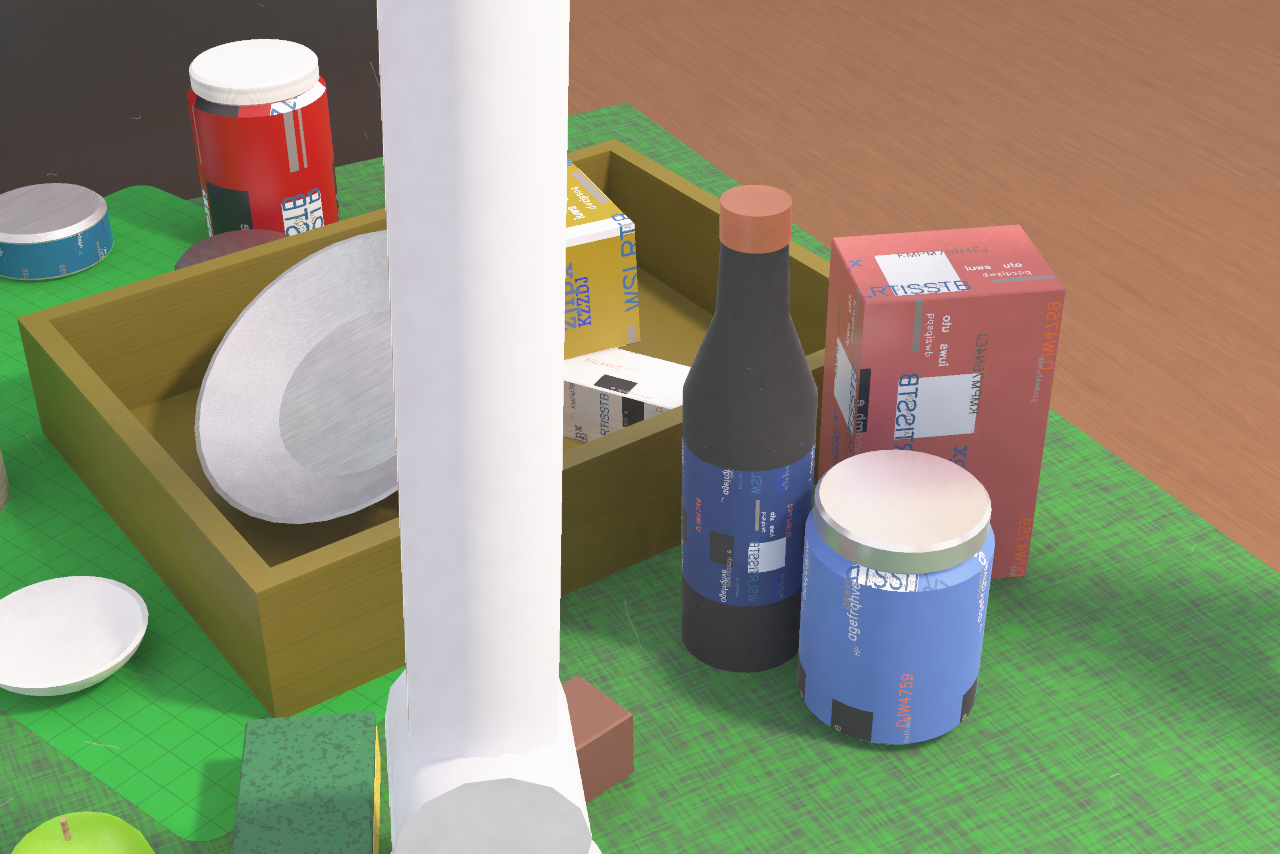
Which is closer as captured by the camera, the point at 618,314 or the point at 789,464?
the point at 789,464

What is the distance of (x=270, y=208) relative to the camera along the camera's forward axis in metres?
1.175

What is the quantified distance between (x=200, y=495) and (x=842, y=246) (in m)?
0.324

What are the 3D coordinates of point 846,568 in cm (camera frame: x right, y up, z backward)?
(8.7, -6.0, -75.9)

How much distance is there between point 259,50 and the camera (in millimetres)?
1181

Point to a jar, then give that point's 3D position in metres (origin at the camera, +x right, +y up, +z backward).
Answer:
[263,138], at (-0.241, 0.185, -1.149)

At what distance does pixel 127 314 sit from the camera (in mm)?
1008

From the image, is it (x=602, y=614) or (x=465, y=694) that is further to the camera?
(x=602, y=614)

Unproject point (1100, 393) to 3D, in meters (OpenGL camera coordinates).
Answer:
(0.563, 0.041, -2.195)

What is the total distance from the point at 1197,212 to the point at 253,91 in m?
1.814

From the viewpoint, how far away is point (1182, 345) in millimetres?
2290

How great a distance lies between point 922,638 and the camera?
0.764 meters

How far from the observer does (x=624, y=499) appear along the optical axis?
891mm

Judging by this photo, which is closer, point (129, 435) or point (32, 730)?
point (32, 730)

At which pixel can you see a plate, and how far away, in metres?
(306, 391), 0.973 metres

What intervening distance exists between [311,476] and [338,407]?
0.043m

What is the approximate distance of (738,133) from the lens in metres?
2.854

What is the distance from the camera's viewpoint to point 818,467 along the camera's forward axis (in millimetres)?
933

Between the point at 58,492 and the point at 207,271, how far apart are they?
0.151 m
